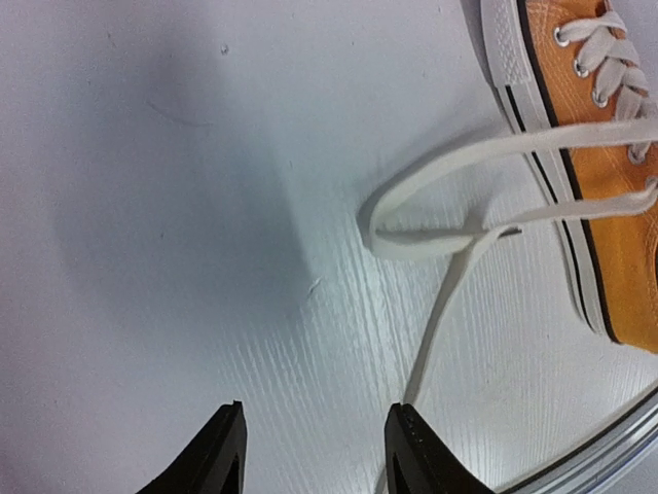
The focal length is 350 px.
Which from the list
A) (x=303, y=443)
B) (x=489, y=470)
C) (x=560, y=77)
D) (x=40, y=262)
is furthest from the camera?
(x=489, y=470)

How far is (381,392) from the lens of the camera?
0.17 meters

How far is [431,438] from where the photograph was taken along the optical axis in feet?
0.23

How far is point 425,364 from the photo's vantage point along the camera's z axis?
174 mm

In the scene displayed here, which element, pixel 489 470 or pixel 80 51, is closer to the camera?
pixel 80 51

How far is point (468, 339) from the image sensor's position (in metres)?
0.17

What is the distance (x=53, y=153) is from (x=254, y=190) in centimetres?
10.9

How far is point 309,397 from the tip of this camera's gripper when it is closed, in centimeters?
8.2

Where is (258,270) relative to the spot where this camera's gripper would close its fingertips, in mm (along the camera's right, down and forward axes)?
(-28, -38, 64)

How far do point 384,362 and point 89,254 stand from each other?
159 millimetres

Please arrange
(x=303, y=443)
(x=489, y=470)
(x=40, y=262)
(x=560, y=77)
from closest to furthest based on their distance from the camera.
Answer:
1. (x=560, y=77)
2. (x=40, y=262)
3. (x=303, y=443)
4. (x=489, y=470)

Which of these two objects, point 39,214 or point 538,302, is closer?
point 39,214

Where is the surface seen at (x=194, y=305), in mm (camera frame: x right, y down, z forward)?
(-59, 30, 157)

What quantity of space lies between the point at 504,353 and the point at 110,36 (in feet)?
0.90

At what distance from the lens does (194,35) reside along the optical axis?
5.42 inches

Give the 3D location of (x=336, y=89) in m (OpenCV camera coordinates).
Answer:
(0.007, -0.069, 0.149)

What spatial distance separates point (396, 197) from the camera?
15.9cm

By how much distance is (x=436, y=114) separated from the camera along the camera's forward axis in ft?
0.51

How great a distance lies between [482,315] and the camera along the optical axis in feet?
0.57

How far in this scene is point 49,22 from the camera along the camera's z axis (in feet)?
0.41

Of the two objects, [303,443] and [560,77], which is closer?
[560,77]

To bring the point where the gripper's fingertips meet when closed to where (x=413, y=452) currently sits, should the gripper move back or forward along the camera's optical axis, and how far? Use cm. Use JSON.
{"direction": "back", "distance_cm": 2.5}

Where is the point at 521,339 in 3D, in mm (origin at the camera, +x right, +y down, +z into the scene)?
(120, 58, 180)

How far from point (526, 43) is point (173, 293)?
205 millimetres

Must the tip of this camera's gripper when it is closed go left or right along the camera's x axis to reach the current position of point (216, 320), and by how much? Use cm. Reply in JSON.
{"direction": "left", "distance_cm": 5.0}

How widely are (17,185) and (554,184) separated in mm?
283
